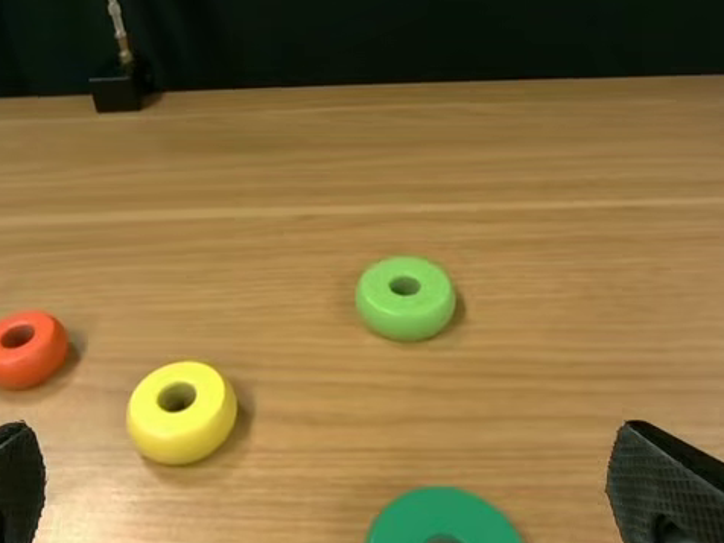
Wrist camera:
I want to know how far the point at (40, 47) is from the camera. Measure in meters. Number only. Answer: 0.640
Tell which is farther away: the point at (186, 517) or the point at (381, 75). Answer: point at (381, 75)
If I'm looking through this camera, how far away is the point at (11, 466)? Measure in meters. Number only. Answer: 0.085
